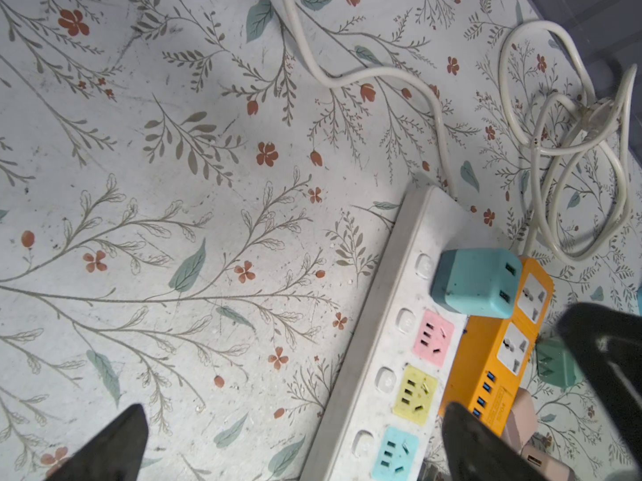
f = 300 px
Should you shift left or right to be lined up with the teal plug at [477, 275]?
right

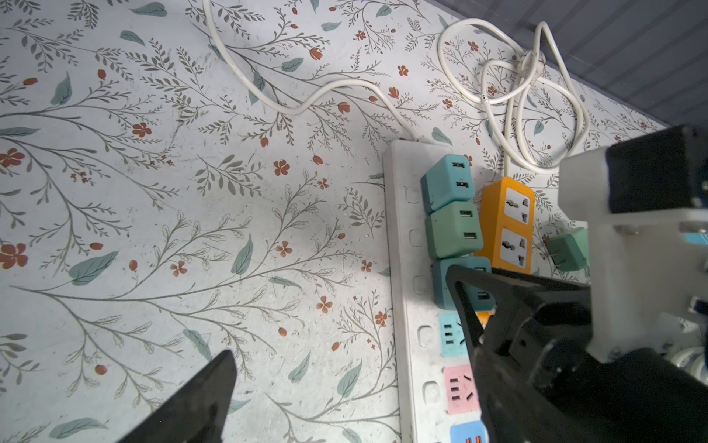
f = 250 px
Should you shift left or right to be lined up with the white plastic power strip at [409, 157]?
right

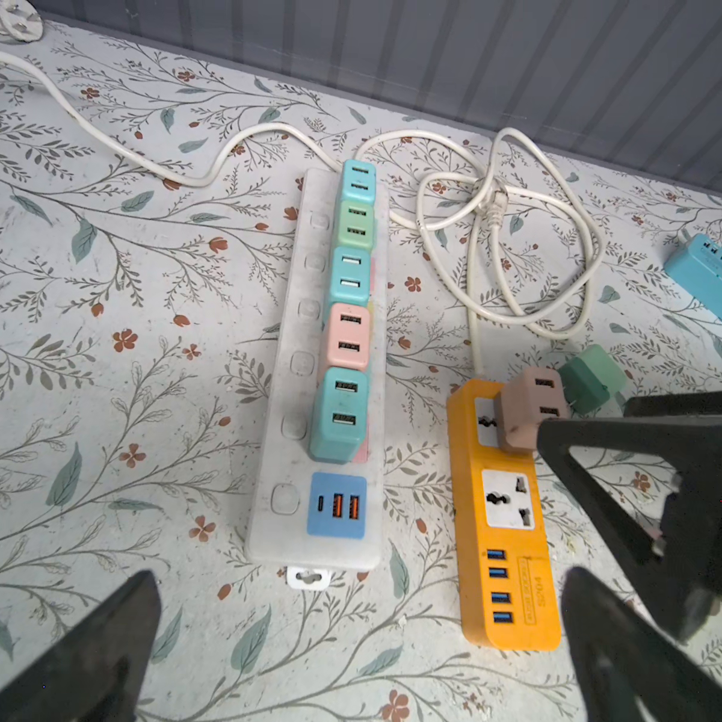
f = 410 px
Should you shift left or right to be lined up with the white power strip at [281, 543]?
left

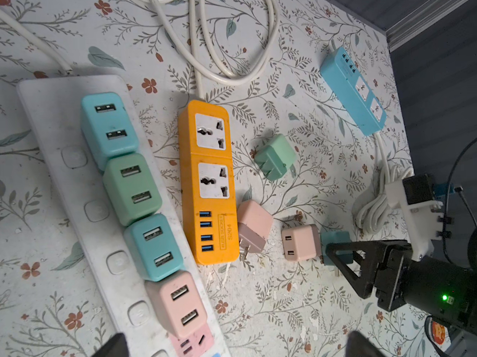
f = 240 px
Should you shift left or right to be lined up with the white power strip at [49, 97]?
left

